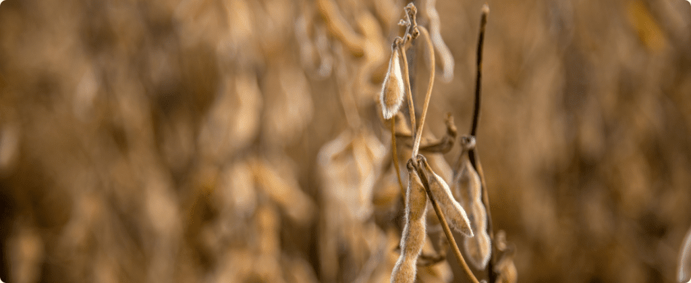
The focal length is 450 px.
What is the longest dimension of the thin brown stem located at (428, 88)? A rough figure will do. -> about 2 inches
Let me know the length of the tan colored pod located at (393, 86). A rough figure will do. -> about 1 inch
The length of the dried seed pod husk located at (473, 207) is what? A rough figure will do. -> about 2 inches
